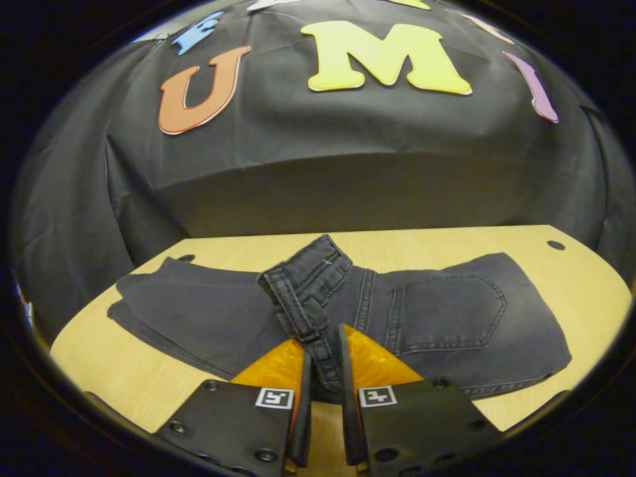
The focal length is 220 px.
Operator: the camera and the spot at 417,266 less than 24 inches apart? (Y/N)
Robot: Y
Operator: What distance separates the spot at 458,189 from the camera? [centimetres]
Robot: Estimated at 37.5 centimetres.
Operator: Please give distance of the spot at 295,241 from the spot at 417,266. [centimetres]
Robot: 26.5 centimetres or so.
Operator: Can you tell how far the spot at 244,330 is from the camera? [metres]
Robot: Around 0.179 metres.
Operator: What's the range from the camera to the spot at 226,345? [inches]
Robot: 6.4 inches.
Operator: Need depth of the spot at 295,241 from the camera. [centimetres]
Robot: I'd say 46.6 centimetres.
